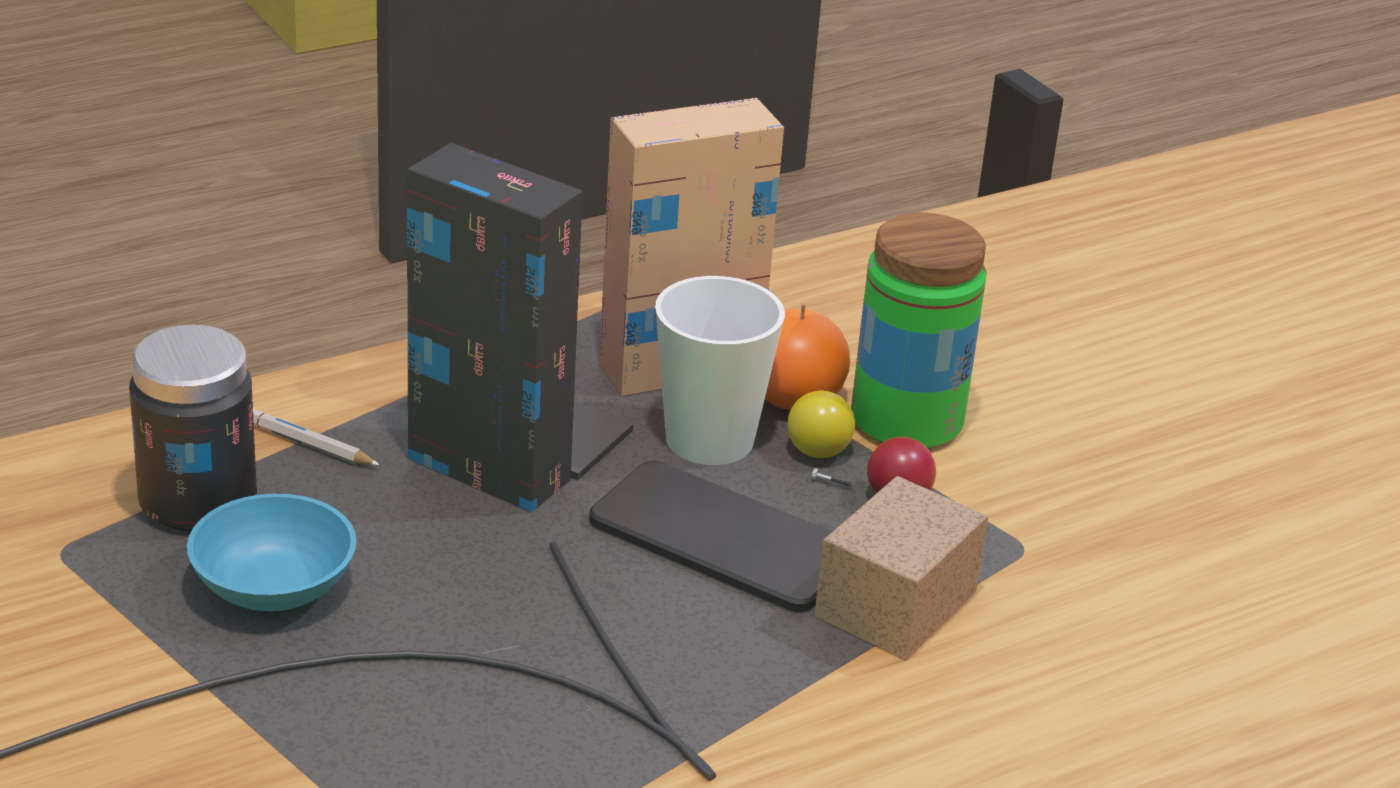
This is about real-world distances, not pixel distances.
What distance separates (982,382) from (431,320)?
37.0 cm

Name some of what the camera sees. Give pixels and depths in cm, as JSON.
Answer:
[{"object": "cup", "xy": [715, 372], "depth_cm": 137.3}]

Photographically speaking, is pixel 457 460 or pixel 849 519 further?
pixel 457 460

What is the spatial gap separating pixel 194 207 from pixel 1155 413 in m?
1.665

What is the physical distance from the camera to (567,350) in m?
1.338

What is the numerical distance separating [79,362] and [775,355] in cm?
135.7

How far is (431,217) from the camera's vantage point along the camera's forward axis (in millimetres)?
1305

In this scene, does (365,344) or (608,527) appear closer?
(608,527)

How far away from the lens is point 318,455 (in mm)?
1402

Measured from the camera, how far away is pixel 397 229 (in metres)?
2.782

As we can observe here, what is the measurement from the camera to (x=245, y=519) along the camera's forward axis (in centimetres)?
131.5

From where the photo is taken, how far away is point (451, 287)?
1.321m

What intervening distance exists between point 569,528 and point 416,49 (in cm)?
140.9

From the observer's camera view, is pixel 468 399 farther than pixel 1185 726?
Yes

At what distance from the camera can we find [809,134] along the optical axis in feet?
10.322

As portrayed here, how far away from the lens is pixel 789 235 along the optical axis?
2.921 meters

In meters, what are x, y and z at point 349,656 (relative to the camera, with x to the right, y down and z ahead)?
(-0.181, 0.136, 1.249)

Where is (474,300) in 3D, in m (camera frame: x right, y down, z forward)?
(-0.123, -0.051, 1.316)
